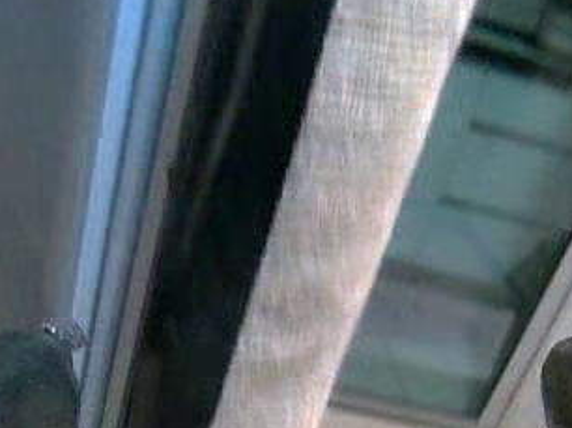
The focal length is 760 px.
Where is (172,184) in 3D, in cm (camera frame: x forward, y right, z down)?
(9.6, -1.4, -0.3)

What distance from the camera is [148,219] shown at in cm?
9.9

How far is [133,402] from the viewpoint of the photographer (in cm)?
10.5

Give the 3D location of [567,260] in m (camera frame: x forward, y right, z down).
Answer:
(1.257, 0.457, 0.080)

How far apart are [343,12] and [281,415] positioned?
0.06m

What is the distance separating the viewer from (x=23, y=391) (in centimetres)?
8.0

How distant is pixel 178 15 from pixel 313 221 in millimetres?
32

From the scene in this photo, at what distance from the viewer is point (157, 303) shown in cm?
10.0

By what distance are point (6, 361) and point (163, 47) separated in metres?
0.05

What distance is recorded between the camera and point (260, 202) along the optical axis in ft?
0.32

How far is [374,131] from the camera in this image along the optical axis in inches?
3.83

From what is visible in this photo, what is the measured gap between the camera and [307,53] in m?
0.09

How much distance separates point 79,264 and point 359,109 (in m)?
0.05

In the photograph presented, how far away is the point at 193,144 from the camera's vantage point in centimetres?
9.4

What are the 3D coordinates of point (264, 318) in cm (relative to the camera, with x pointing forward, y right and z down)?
(10.3, -0.3, 1.5)

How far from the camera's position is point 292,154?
94 mm
